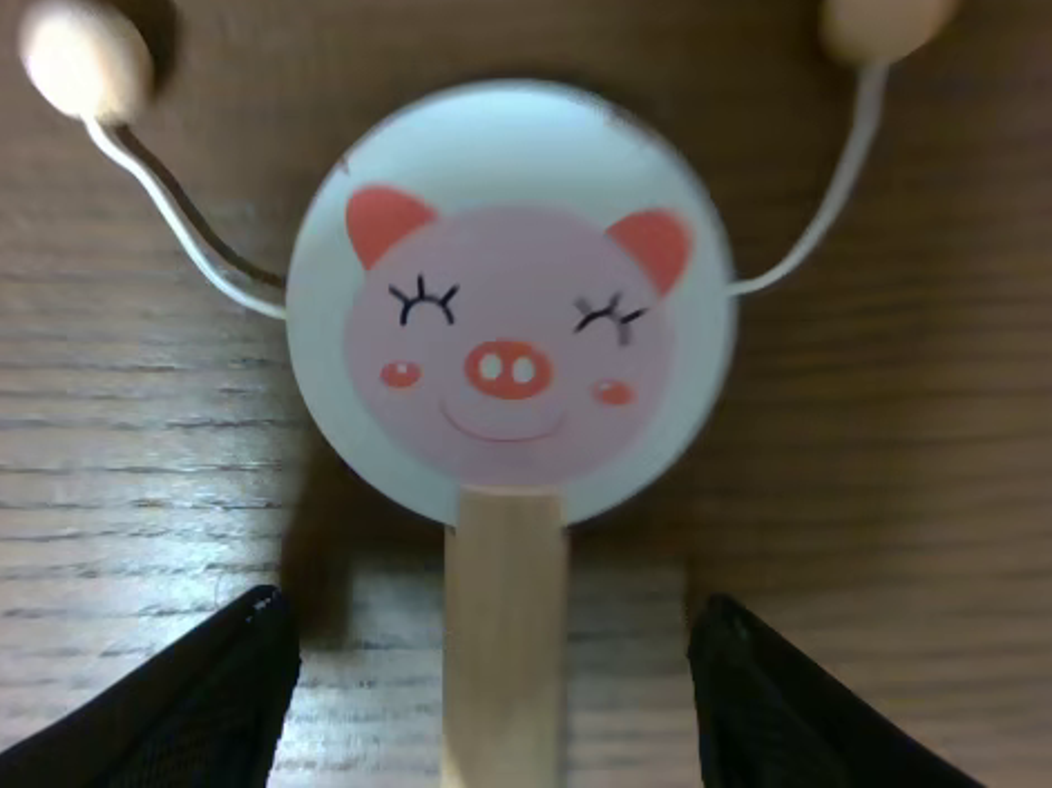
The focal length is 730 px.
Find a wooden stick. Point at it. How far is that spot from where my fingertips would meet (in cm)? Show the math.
Where the fingertips would meet: pixel (487, 649), depth ~ 9.5 cm
Wooden stick: pixel (508, 554), depth ~ 8.5 cm
Forward = object depth - fingertip depth = 8.5 - 9.5 = -1.0 cm
Right of the fingertips ~ 0.2 cm
Down from the fingertips ~ -1.5 cm
Straight-line distance = sqrt(forward**2 + right**2 + down**2) = sqrt((-1.0)**2 + 0.2**2 + (-1.5)**2) = 1.8 cm
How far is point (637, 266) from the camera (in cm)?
8.1
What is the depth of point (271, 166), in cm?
8.6
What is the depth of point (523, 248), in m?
0.081
